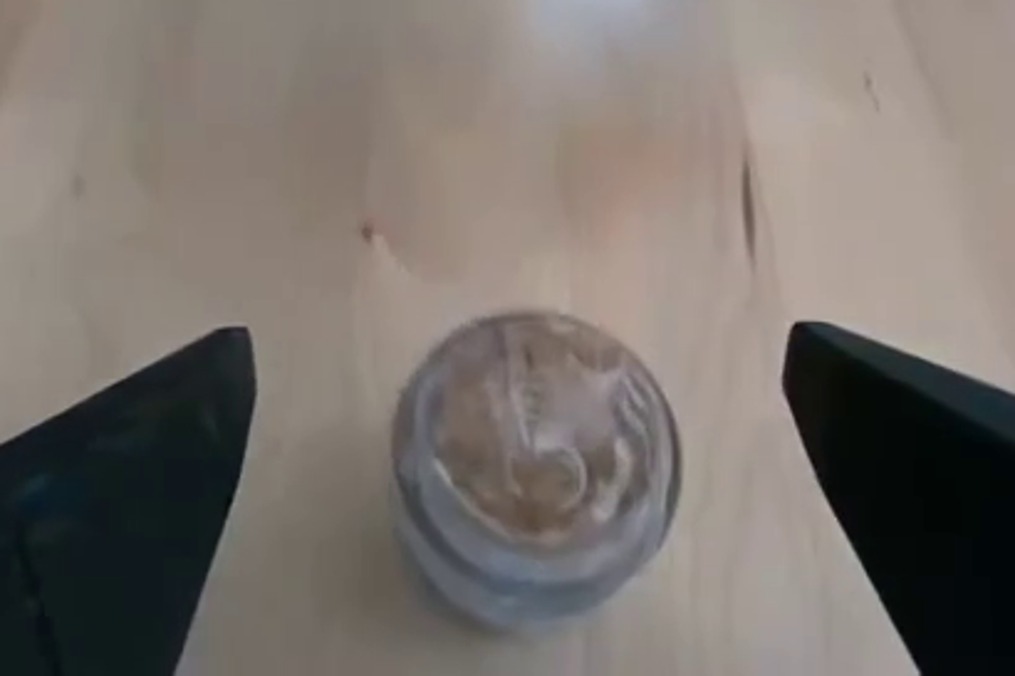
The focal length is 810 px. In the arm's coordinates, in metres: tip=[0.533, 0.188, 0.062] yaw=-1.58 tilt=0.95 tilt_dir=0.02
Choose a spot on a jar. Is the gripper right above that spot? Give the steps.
Jar: pixel (538, 434)
Going straight down, the gripper lands at: (517, 369)
Error right in the picture ≈ 0.003 m
Error up in the picture ≈ -0.009 m
Picture right, in the arm's axes = (cos(yaw), sin(yaw)) = (cos(-1.58), sin(-1.58)) = (-0.009, -1.000)
Picture up, in the arm's axes = (-sin(yaw), cos(yaw)) = (1.000, -0.009)
Move = error right × picture right + error up × picture up = 0.003 × (-0.009, -1.000) + (-0.009) × (1.000, -0.009) = (-0.009, -0.003) m
New position = tip + move = (0.533, 0.188) + (-0.009, -0.003) = (0.524, 0.185) m
Length of the move = √((-0.009)² + (-0.003)²) = 0.009 m
Lined up (within 0.02 m)? 0.009 < 0.02, so yes
